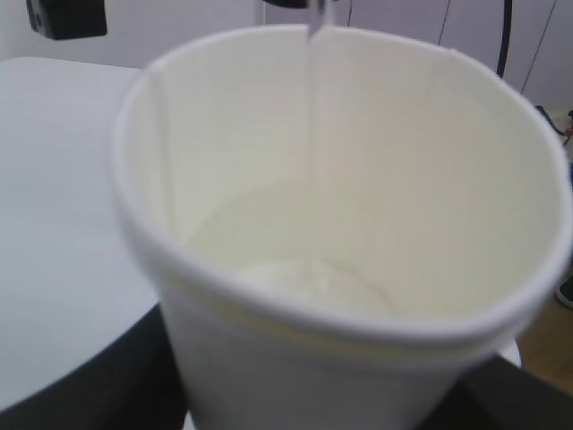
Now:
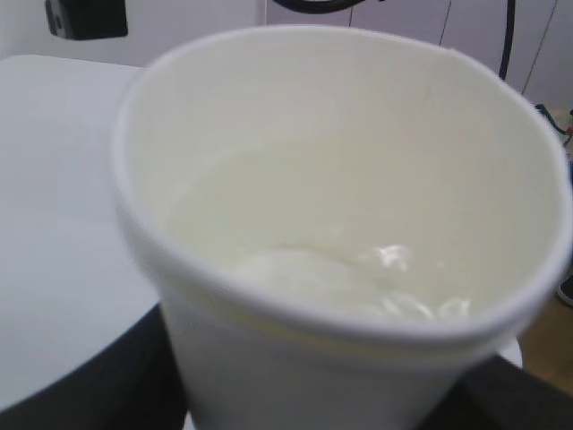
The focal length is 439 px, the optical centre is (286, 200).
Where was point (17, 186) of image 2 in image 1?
[10, 190]
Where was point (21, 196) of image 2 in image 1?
[14, 200]
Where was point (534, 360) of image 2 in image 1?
[533, 361]
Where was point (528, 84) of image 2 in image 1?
[527, 84]
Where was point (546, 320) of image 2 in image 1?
[546, 320]
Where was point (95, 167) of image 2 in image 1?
[89, 170]
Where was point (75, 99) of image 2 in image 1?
[70, 102]
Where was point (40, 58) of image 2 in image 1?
[36, 60]
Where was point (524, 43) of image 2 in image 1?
[523, 43]
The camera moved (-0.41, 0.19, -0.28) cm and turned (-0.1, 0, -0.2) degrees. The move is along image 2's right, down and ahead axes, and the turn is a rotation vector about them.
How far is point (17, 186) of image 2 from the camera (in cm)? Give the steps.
In image 1: (10, 190)
Lens distortion: small
Without the rotation = (10, 190) rotated by (0.1, 0, 0.2) degrees = (10, 188)
Disparity in x = 10 - 17 = -7 px, too small to triangulate
Depth ≈ 35.4 cm
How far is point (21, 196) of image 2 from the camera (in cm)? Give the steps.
In image 1: (14, 200)
Lens distortion: small
Without the rotation = (14, 200) rotated by (0.1, 0, 0.2) degrees = (14, 198)
Disparity in x = 14 - 21 = -7 px, too small to triangulate
Depth ≈ 34.3 cm
